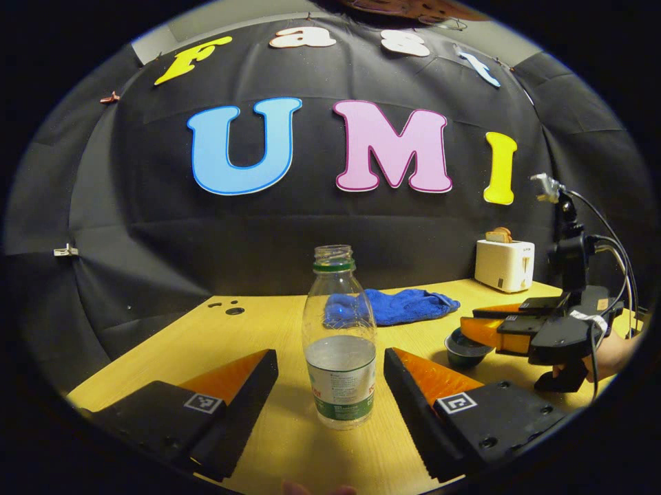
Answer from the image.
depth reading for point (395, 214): 23.9 inches.
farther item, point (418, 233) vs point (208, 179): Point (418, 233).
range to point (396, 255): 25.6 inches.
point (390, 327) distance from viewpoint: 17.4 inches.
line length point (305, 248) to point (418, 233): 13.3 inches.
